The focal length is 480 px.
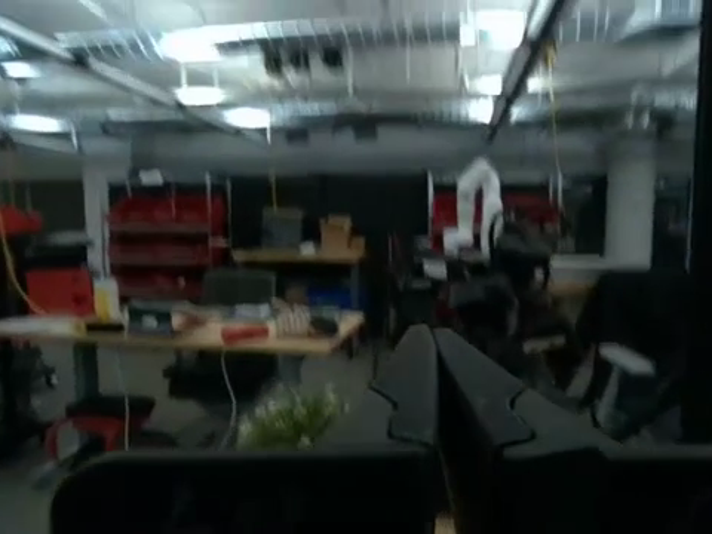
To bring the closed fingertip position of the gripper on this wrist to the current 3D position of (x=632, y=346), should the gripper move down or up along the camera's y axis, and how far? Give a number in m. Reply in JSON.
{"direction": "down", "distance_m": 0.352}

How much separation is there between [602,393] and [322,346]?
128.7 centimetres

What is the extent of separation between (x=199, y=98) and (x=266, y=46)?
1035 mm

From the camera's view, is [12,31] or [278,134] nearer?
[12,31]

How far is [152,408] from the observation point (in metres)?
2.830

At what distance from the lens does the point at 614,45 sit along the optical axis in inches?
148.51

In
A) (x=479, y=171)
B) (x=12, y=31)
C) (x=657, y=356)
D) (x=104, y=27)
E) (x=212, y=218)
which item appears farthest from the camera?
(x=212, y=218)

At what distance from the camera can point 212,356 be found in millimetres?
2781

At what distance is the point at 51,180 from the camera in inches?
216.15

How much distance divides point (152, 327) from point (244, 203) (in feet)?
10.789

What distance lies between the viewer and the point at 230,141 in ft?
18.086

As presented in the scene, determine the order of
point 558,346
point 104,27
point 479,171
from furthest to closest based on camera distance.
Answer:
1. point 104,27
2. point 479,171
3. point 558,346

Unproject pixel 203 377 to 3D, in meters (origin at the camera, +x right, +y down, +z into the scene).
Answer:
(-0.856, 0.626, 2.768)

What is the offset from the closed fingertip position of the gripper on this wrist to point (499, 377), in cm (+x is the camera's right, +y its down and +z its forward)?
(0.6, -0.2, -3.2)

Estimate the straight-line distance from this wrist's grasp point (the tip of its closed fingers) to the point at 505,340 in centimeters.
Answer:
45.7

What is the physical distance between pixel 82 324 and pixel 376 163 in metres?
3.583

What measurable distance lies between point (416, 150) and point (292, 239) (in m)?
1.689

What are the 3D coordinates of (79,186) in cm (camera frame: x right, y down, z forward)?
(-306.9, -89.9, 553.0)

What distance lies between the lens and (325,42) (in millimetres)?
4239

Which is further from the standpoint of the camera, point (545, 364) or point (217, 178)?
point (217, 178)

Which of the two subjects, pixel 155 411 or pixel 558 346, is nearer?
pixel 558 346

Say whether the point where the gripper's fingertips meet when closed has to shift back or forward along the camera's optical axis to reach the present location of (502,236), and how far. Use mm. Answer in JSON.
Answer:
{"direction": "forward", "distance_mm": 483}

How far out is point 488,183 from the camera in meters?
2.521

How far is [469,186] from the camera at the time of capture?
2.553 meters

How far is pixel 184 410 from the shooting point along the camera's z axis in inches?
124.73

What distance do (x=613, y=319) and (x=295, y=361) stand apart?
1.648 metres

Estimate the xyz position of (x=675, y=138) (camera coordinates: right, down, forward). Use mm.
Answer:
(3169, -1274, 4524)
